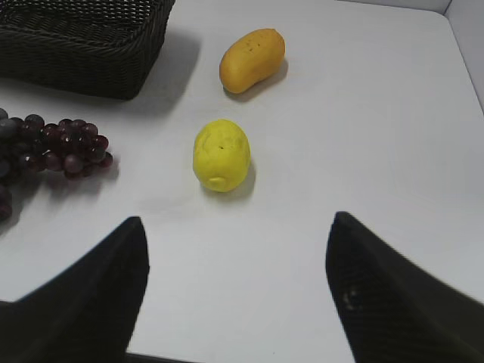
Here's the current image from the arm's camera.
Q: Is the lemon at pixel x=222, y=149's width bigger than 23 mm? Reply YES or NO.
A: YES.
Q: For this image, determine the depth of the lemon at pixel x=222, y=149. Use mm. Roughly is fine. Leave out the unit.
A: 345
